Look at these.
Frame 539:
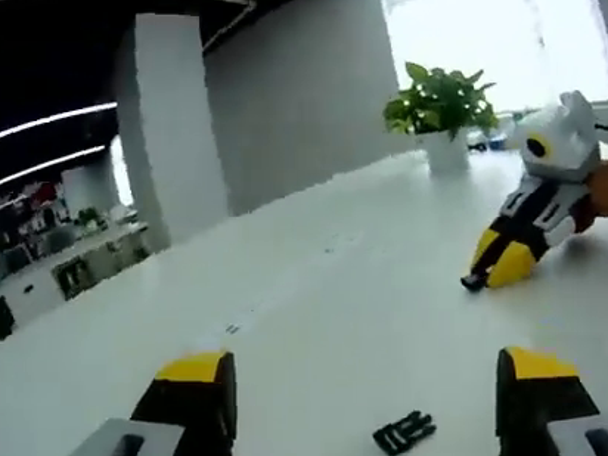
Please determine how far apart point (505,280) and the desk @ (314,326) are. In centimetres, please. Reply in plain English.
Roughly 18 cm in a straight line.
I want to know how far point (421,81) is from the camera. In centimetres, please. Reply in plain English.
It's about 86 cm away.
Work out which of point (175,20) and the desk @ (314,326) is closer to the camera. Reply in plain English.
The desk @ (314,326) sits closer.
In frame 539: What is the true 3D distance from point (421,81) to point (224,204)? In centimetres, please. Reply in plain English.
About 213 cm, straight-line.
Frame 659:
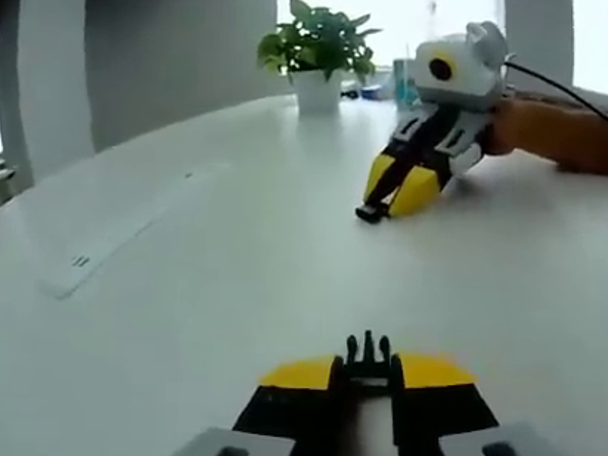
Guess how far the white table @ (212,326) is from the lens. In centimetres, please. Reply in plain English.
16 cm from the camera.
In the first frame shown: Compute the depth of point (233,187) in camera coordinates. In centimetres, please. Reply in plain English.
About 369 cm.
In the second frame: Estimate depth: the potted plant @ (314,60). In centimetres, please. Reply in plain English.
That's 75 cm.
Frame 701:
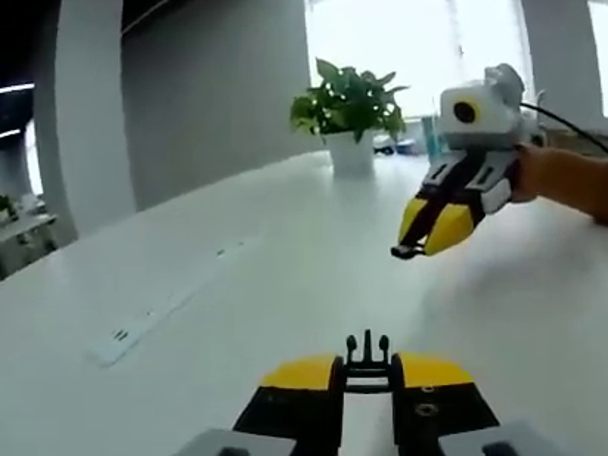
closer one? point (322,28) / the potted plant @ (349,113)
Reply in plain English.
It looks like the potted plant @ (349,113) is nearer.
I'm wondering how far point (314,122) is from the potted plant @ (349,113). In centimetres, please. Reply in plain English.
About 17 cm, straight-line.
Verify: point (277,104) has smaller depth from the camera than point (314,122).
No
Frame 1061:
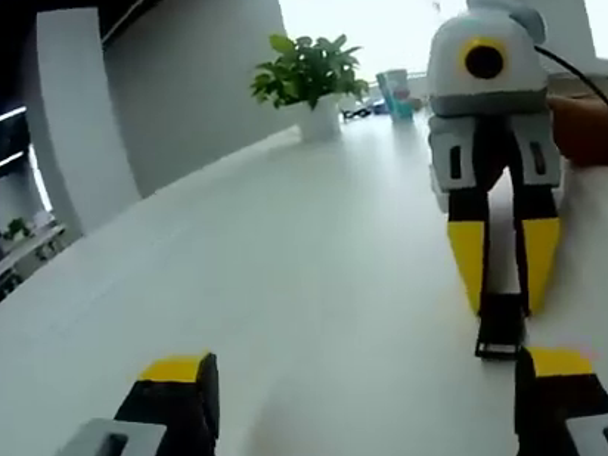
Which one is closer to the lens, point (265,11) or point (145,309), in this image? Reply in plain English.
It looks like point (145,309) is nearer.
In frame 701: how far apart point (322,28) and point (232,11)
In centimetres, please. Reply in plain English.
Best guess: 88 cm.
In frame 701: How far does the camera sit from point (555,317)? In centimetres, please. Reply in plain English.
Point (555,317) sits about 18 cm away.
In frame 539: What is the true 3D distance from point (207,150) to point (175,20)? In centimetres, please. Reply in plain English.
About 128 cm.
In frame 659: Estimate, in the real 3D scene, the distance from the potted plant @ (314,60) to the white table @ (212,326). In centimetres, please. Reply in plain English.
Around 77 cm.
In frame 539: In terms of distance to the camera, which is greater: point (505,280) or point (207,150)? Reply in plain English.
Point (207,150) is further away.
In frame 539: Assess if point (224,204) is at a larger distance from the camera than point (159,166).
Yes
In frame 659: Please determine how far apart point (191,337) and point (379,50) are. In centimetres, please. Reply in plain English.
Just about 237 cm.
